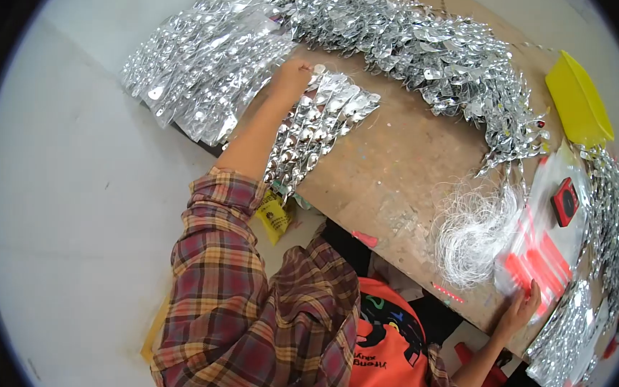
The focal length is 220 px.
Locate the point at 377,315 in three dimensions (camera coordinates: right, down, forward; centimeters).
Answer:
(11.1, 20.2, 31.3)

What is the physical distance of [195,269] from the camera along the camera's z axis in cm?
19.0

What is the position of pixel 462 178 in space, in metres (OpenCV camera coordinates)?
(0.311, -0.034, 0.370)

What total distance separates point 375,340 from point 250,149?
12.46 inches

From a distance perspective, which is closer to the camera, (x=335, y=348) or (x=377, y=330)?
(x=335, y=348)

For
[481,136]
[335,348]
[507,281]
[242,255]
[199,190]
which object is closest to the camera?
[335,348]

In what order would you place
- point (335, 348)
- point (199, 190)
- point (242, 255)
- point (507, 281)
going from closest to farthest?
point (335, 348) → point (242, 255) → point (199, 190) → point (507, 281)

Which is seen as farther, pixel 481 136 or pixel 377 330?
pixel 481 136

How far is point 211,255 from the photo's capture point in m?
0.202

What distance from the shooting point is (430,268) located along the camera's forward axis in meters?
0.343

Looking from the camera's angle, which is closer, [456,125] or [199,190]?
[199,190]

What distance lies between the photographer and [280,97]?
31.3 cm

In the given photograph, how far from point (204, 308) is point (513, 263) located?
0.530 m

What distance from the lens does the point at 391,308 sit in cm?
35.6

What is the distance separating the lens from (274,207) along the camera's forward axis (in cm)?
101.9

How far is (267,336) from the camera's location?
15.4 centimetres

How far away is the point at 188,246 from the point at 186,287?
49mm

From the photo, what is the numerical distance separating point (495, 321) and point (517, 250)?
162 millimetres

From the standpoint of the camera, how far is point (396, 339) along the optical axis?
24.7cm

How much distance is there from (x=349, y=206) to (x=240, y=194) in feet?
0.662

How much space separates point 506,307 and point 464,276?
159 millimetres

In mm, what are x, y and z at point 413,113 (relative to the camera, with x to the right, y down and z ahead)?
(227, -179, 424)

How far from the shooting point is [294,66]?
34.9 centimetres
